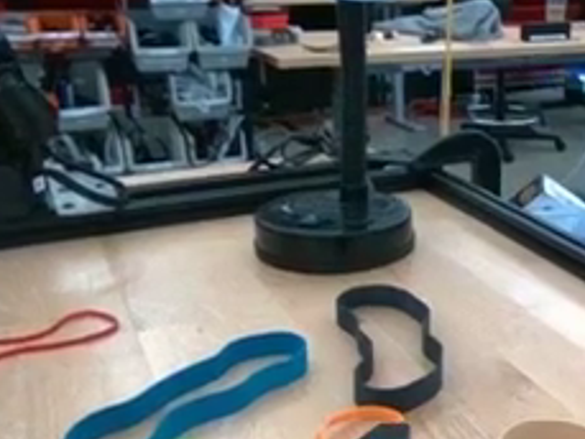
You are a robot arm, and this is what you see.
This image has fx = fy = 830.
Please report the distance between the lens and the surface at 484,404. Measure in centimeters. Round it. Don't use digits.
forty-two centimetres
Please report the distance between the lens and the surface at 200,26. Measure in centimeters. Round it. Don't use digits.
two hundred twenty-eight centimetres
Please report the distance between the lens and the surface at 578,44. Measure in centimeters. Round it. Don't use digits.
two hundred forty-five centimetres
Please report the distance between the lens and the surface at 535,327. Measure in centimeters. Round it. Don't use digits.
fifty centimetres
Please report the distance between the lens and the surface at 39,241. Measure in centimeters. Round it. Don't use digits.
seventy-three centimetres
